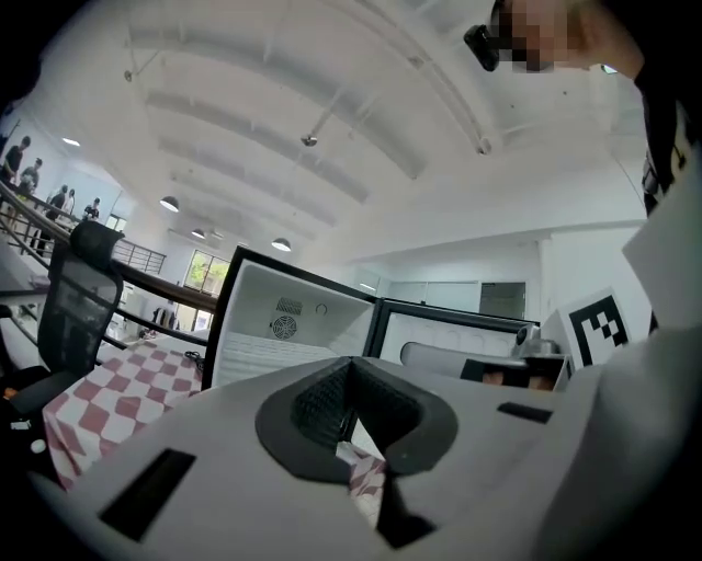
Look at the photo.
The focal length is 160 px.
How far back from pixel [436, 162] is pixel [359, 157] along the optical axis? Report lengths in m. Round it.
Approximately 0.3 m.
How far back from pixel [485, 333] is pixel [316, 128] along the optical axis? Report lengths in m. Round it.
Approximately 1.3 m.
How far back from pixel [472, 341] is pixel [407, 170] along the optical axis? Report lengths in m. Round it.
Approximately 2.1 m.
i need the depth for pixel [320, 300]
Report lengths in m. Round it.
I'd say 0.6 m.
